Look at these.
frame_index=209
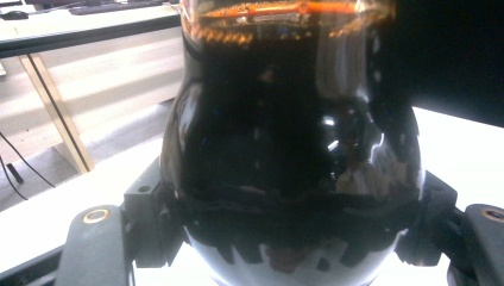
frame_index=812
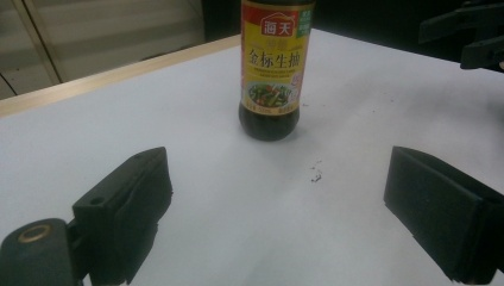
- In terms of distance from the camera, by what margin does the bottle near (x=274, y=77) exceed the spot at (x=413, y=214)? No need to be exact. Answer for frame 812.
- 14 cm
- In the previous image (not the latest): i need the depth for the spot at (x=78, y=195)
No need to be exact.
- 31 cm
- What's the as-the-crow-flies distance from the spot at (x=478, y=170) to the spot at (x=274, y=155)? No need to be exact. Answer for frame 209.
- 34 cm
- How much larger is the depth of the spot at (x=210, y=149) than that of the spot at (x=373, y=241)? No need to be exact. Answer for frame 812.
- 8 cm
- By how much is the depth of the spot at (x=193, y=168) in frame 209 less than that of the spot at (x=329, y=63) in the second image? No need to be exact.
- 39 cm
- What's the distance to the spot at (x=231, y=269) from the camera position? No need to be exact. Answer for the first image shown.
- 7 cm
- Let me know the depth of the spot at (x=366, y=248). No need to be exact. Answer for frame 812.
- 18 cm
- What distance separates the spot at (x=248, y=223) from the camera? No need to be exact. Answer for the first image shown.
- 6 cm
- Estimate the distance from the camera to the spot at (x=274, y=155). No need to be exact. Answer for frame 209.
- 6 cm
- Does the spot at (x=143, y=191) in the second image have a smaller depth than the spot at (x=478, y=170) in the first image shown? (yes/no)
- yes
